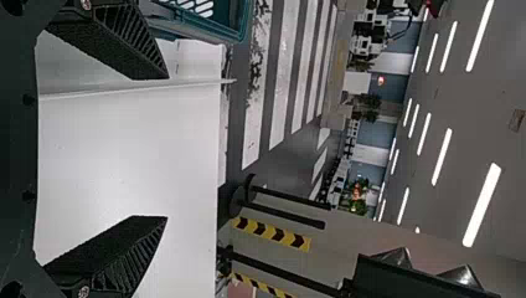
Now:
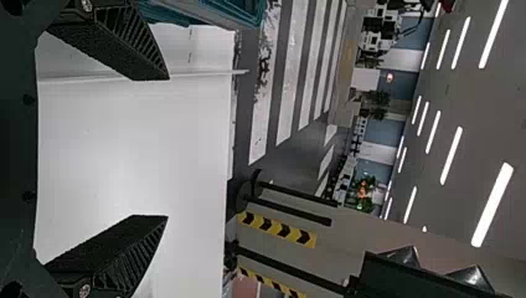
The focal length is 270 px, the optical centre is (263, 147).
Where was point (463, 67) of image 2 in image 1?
[451, 70]
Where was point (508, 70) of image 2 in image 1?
[493, 73]
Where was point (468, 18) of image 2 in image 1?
[455, 22]
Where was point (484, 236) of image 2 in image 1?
[475, 236]
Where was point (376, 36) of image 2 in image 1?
[366, 40]
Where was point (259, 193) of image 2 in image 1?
[253, 197]
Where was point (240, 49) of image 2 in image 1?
[231, 54]
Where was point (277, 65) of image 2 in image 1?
[269, 70]
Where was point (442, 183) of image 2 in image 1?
[433, 183]
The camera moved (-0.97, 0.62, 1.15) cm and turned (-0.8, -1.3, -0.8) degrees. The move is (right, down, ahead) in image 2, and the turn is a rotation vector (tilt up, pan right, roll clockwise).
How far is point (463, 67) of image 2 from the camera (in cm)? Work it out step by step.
In image 1: (451, 70)
Lens distortion: small
With the camera's turn undone = (451, 70) rotated by (0.8, 1.3, 0.8) degrees = (462, 67)
Parallax in x = 462 - 463 = -1 px, too small to triangulate
Depth: about 613.3 cm
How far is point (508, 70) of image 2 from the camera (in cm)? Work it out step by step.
In image 1: (493, 73)
Lens distortion: small
With the camera's turn undone = (493, 73) rotated by (0.8, 1.3, 0.8) degrees = (506, 71)
Parallax in x = 506 - 508 = -2 px, too small to triangulate
Depth: about 392.8 cm
